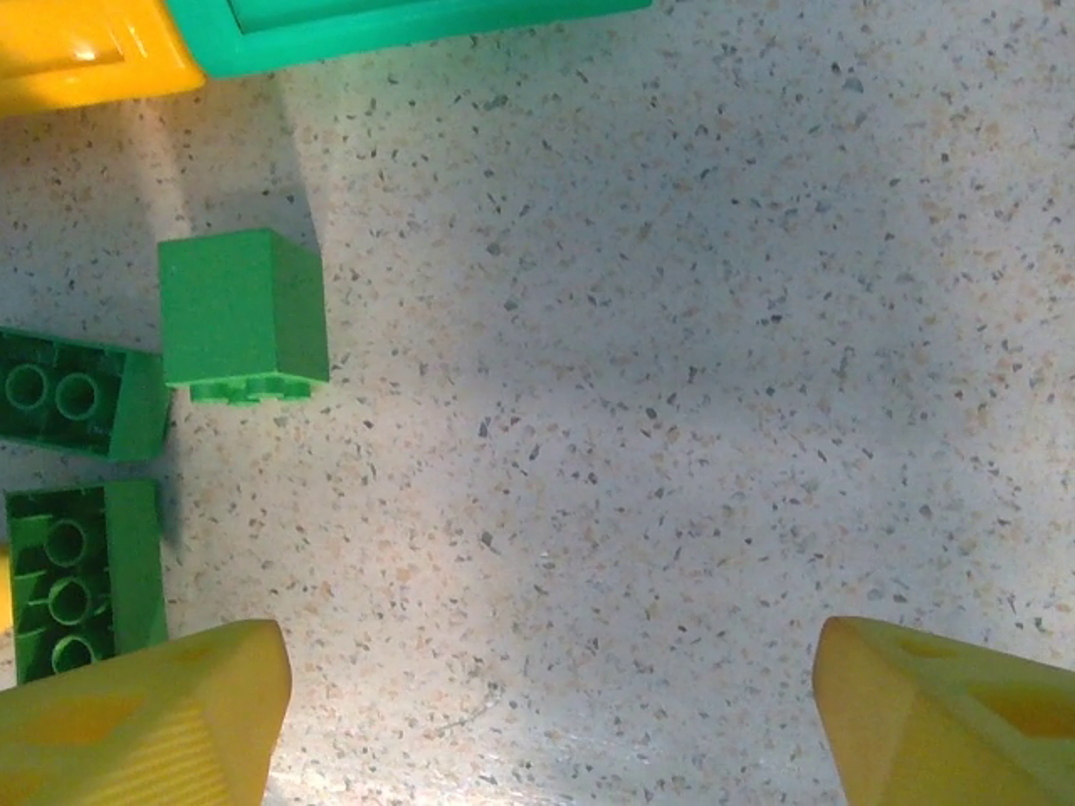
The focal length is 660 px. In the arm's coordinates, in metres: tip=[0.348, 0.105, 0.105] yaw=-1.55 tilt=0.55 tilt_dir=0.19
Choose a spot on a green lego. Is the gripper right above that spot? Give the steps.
Green lego: at (241, 293)
Spot straight below the gripper: (583, 560)
Error right in the picture ≈ -0.085 m
Error up in the picture ≈ 0.071 m
Picture right, in the arm's axes = (cos(yaw), sin(yaw)) = (cos(-1.55), sin(-1.55)) = (0.021, -1.000)
Picture up, in the arm's axes = (-sin(yaw), cos(yaw)) = (1.000, 0.021)
Move = error right * picture right + error up * picture up = -0.085 * (0.021, -1.000) + 0.071 * (1.000, 0.021) = (0.069, 0.086) m
Goal = tip + move = (0.348, 0.105) + (0.069, 0.086) = (0.417, 0.191) m
Distance to move = sqrt(0.069^2 + 0.086^2) = 0.110 m
Lined up (within 0.02 m)? 0.110 >= 0.02, so no
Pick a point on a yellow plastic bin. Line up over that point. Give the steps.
Yellow plastic bin: at (69, 51)
Spot straight below the gripper: (583, 560)
Error right in the picture ≈ -0.129 m
Error up in the picture ≈ 0.135 m
Picture right, in the arm's axes = (cos(yaw), sin(yaw)) = (cos(-1.55), sin(-1.55)) = (0.021, -1.000)
Picture up, in the arm's axes = (-sin(yaw), cos(yaw)) = (1.000, 0.021)
Move = error right * picture right + error up * picture up = -0.129 * (0.021, -1.000) + 0.135 * (1.000, 0.021) = (0.132, 0.132) m
Goal = tip + move = (0.348, 0.105) + (0.132, 0.132) = (0.480, 0.237) m
Distance to move = sqrt(0.132^2 + 0.132^2) = 0.187 m
Already lined up (within 0.02 m)? 0.187 >= 0.02, so no
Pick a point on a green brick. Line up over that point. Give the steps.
Green brick: at (88, 398)
Spot straight below the gripper: (583, 560)
Error right in the picture ≈ -0.140 m
Error up in the picture ≈ 0.047 m
Picture right, in the arm's axes = (cos(yaw), sin(yaw)) = (cos(-1.55), sin(-1.55)) = (0.021, -1.000)
Picture up, in the arm's axes = (-sin(yaw), cos(yaw)) = (1.000, 0.021)
Move = error right * picture right + error up * picture up = -0.140 * (0.021, -1.000) + 0.047 * (1.000, 0.021) = (0.044, 0.141) m
Goal = tip + move = (0.348, 0.105) + (0.044, 0.141) = (0.392, 0.246) m
Distance to move = sqrt(0.044^2 + 0.141^2) = 0.148 m
Already lined up (within 0.02 m)? 0.148 >= 0.02, so no
